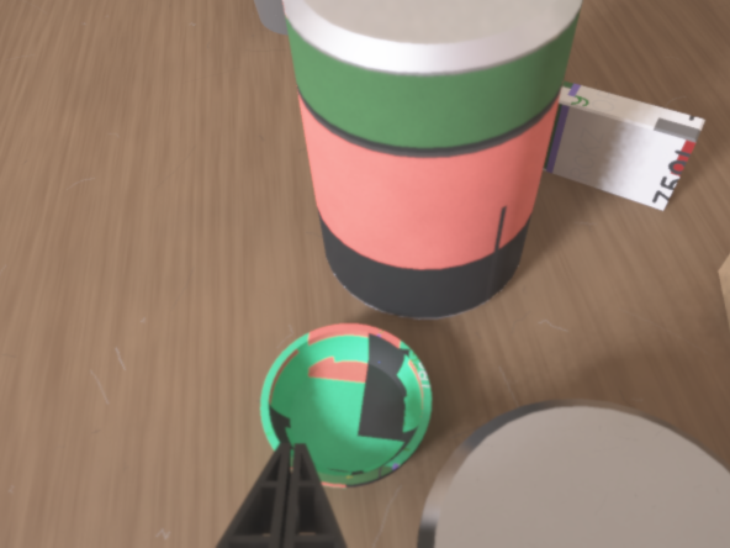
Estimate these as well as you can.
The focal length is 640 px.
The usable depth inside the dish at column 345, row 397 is 0.5 inches.
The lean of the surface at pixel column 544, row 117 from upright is 1 degree.
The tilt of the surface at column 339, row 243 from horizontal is 90 degrees.
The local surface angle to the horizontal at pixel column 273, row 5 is 84 degrees.
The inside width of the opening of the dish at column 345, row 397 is 1.8 inches.
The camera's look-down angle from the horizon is 55 degrees.
